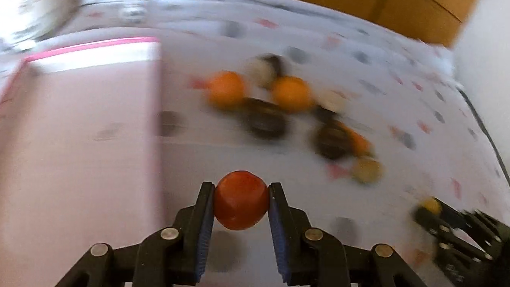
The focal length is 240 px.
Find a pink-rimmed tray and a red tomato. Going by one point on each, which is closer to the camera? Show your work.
Pink-rimmed tray: pixel (65, 175), depth ≈ 15.0 cm
Red tomato: pixel (241, 194), depth ≈ 11.3 cm
Depths: 11.3 < 15.0
Closer: red tomato
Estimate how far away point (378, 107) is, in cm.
29.1
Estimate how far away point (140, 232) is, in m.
0.139
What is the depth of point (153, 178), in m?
0.169
